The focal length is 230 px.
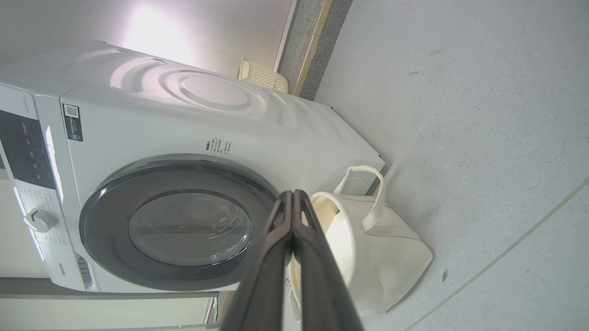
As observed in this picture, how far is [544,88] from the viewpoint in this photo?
1.162 feet
